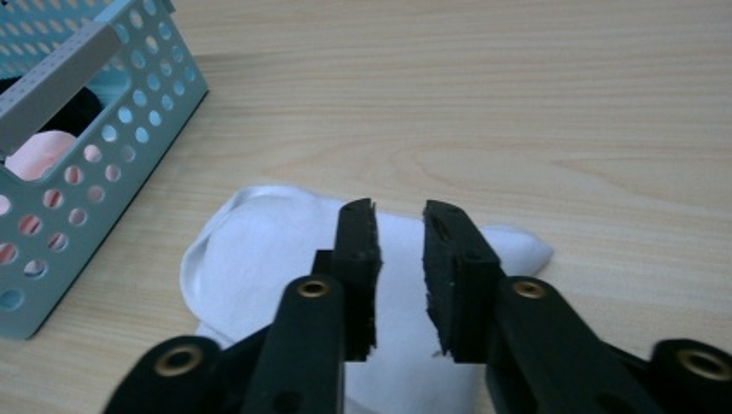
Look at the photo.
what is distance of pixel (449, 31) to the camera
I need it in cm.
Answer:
27.3 cm
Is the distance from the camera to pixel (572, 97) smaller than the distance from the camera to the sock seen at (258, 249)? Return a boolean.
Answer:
false
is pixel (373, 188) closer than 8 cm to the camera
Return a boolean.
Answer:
false
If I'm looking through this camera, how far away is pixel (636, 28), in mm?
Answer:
238 mm
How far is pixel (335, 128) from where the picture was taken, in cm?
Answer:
23.2 cm
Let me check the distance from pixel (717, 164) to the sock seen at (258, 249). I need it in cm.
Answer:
21.6 cm
